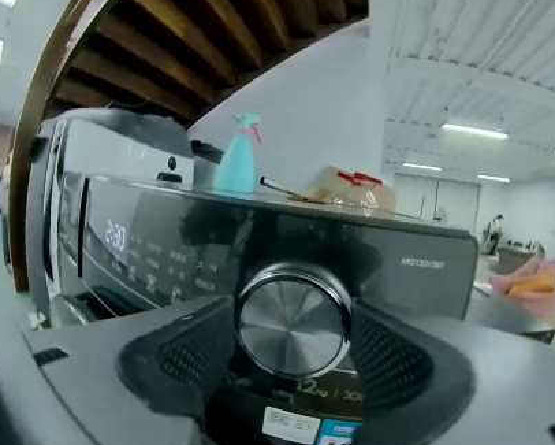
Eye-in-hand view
Could you estimate how far the wrapped packet seen at (347,188) is from the camera?
0.893 meters.

Which one is more in the foreground, point (410,22) or point (252,318)?
Point (252,318).

How far from the camera would you say the round silver dial seen at (294,322) is?
0.097 meters.

